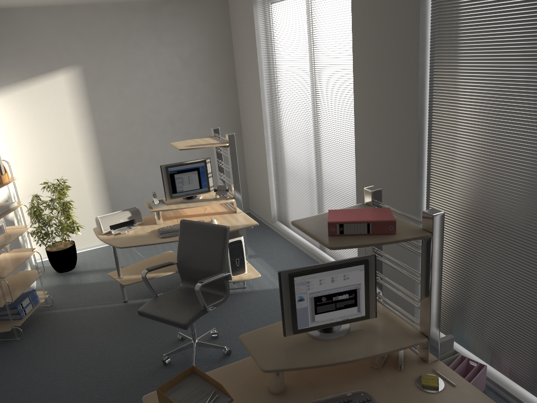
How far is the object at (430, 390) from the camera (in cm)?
229.1
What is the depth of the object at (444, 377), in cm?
232.7
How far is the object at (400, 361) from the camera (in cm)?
245.3
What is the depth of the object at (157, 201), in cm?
478.2
